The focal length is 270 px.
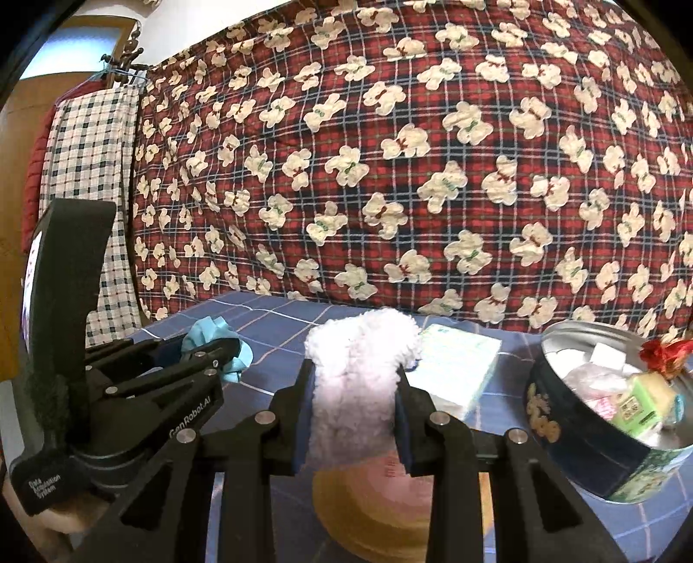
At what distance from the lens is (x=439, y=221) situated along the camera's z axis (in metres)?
0.388

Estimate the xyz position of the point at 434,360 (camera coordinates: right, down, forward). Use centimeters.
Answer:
(7.7, 5.7, 23.1)

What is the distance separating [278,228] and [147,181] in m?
0.600

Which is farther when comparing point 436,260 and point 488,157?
point 436,260

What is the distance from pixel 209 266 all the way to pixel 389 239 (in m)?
0.496

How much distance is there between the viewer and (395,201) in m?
0.398

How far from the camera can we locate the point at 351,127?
373mm

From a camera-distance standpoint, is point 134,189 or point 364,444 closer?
point 364,444

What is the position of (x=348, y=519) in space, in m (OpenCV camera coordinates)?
(-0.001, 0.113, 0.101)

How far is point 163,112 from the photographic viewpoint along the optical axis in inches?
20.19

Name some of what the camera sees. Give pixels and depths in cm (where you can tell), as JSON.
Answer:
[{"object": "round dark tin", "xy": [607, 433]}, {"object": "tan round container", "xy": [377, 520], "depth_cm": 9.7}, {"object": "white tissue box", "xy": [455, 368], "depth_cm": 21.6}]

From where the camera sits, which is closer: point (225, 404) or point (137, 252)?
point (225, 404)

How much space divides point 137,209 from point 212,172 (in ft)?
1.428

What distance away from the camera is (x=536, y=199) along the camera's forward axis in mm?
319

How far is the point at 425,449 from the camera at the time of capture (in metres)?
0.067

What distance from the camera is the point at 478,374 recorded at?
0.207m

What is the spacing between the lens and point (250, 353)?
193 mm

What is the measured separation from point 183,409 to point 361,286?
15.98 inches
